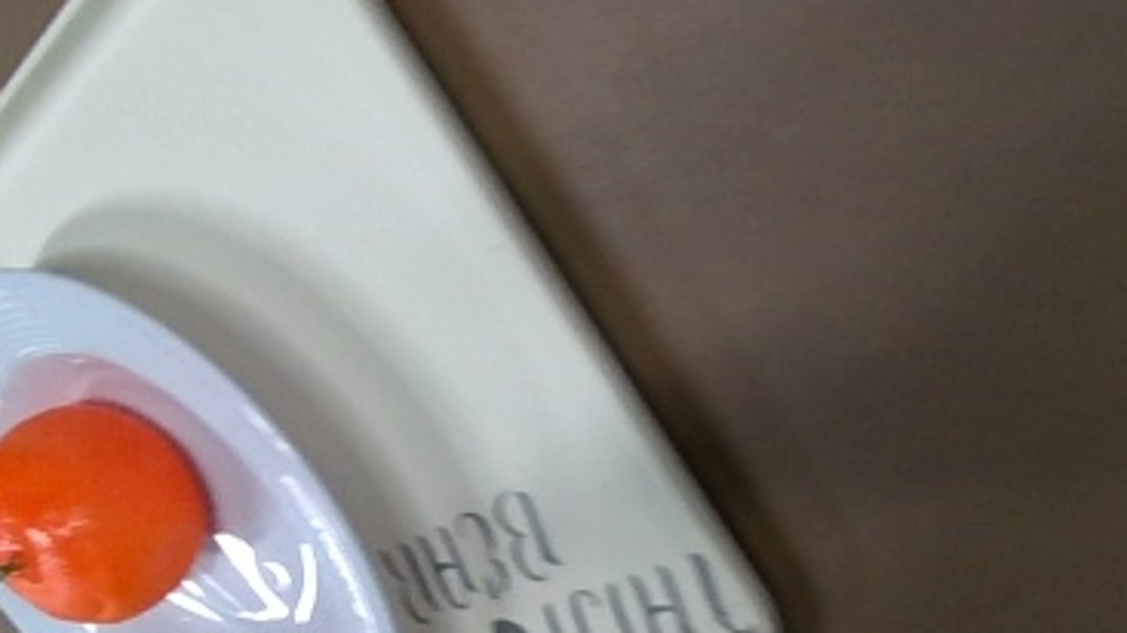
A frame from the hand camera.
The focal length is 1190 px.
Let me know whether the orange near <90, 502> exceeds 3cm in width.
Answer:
Yes.
